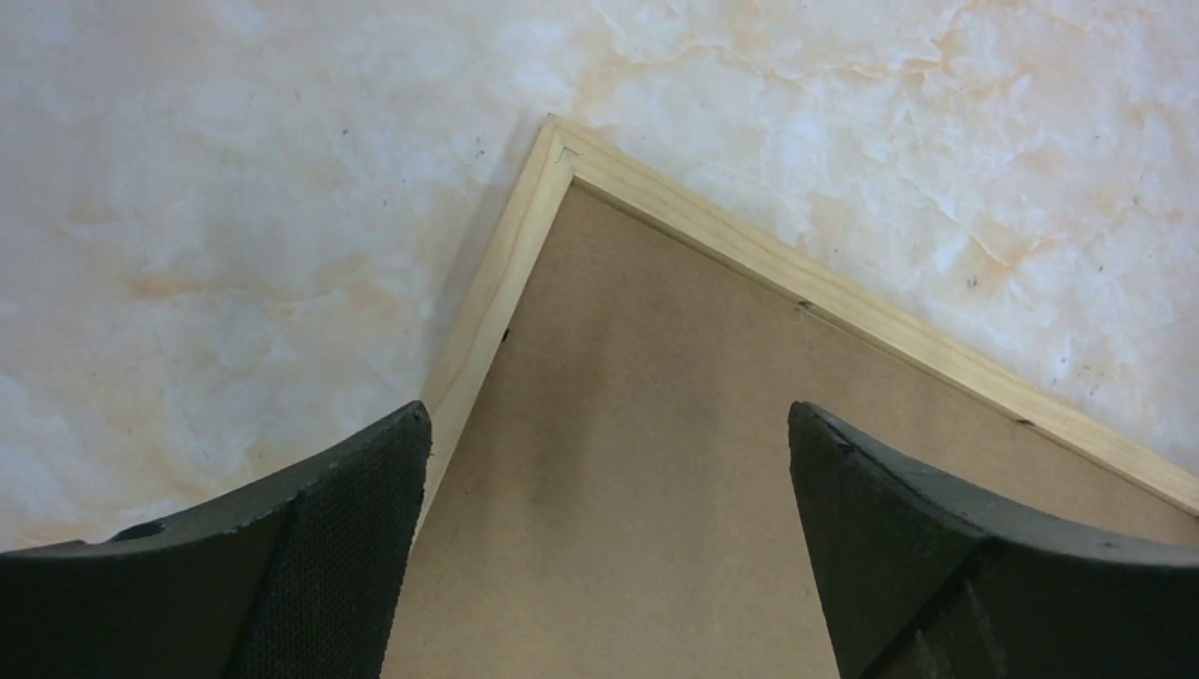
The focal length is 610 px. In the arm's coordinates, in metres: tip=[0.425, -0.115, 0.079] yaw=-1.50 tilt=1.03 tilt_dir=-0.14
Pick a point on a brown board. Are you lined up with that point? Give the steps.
Brown board: at (610, 559)
Spot straight below the gripper: (553, 418)
Error right in the image ≈ 0.023 m
Error up in the image ≈ -0.048 m
Image right, in the arm's axes = (cos(yaw), sin(yaw)) = (cos(-1.50), sin(-1.50)) = (0.071, -0.997)
Image up, in the arm's axes = (-sin(yaw), cos(yaw)) = (0.997, 0.071)
Move = error right × image right + error up × image up = 0.023 × (0.071, -0.997) + (-0.048) × (0.997, 0.071) = (-0.046, -0.026) m
New position = tip + move = (0.425, -0.115) + (-0.046, -0.026) = (0.379, -0.141) m
Distance to move = √((-0.046)² + (-0.026)²) = 0.053 m
Lined up (within 0.02 m)? 0.053 ≥ 0.02, so no
